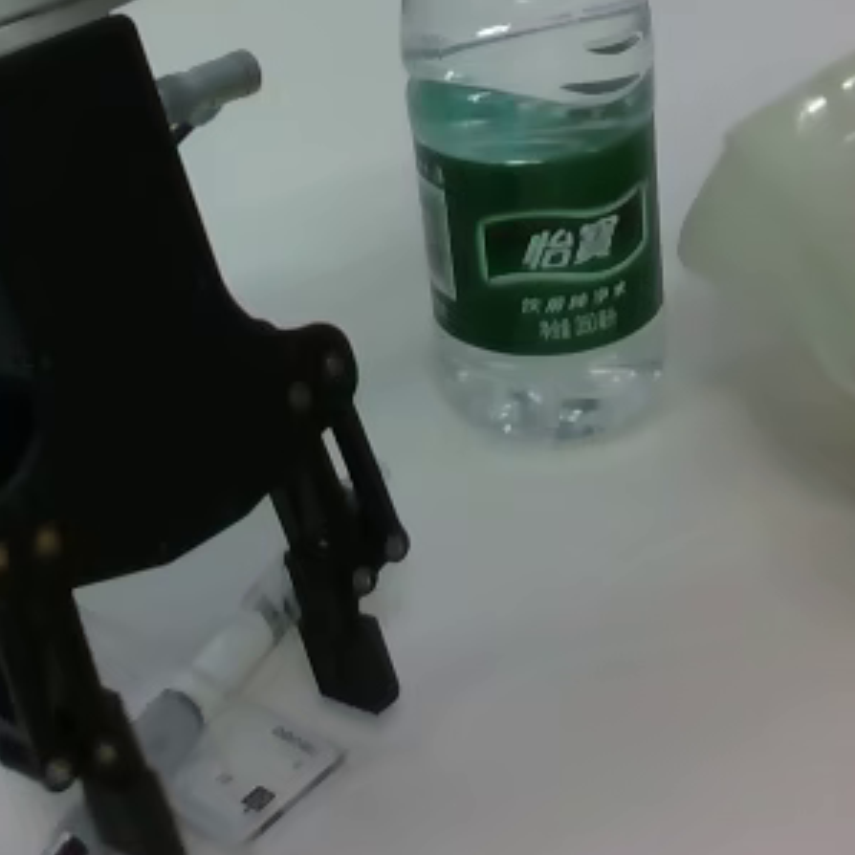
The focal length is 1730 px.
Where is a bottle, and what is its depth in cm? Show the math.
Position in the image: (526, 12)
Endpoints: (409, 88), (652, 61)
Apparent size = sqrt((652 - 409)^2 + (88 - 61)^2) = 244 px
Physical size: about 5.7 cm
Depth = focal length * physical size / apparent size = 1730 * 5.7 / 244 = 40.4 cm
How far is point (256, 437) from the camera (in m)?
0.306
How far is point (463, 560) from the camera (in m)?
0.408
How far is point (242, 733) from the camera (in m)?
0.363
